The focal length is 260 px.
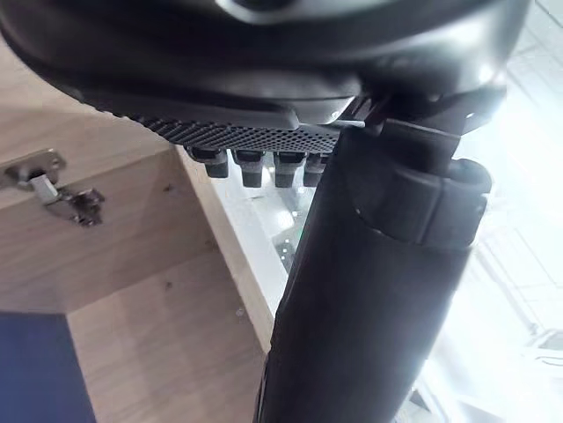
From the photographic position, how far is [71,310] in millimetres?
429

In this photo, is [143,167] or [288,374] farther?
[143,167]

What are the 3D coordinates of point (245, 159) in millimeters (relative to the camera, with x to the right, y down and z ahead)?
(-23, -32, 128)

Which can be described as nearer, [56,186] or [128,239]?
[56,186]

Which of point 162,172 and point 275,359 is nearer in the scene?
point 275,359

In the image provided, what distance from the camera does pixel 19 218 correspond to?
235mm

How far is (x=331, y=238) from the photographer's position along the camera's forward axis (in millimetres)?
51

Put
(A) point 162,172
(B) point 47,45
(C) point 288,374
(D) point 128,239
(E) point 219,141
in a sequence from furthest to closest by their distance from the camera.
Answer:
(D) point 128,239 → (A) point 162,172 → (E) point 219,141 → (C) point 288,374 → (B) point 47,45

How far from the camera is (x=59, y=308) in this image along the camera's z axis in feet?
1.321

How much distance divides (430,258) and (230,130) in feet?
0.206

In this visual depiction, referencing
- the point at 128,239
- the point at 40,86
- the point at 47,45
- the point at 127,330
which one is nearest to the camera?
the point at 47,45

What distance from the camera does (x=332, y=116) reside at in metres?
0.056

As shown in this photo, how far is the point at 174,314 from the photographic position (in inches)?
18.20

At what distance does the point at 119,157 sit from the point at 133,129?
0.105ft

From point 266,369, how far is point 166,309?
458 millimetres

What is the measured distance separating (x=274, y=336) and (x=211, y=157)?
0.281 ft

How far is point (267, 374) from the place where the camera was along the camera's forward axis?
72 mm

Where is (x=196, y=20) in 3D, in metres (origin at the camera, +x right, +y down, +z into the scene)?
(-0.013, -0.027, 0.035)

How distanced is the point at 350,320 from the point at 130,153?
0.255m

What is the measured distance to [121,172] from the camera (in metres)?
0.248

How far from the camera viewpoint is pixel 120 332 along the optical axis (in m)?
0.449

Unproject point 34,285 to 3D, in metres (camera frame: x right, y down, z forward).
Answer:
(-0.323, 0.075, 0.330)

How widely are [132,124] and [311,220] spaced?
8.91 inches
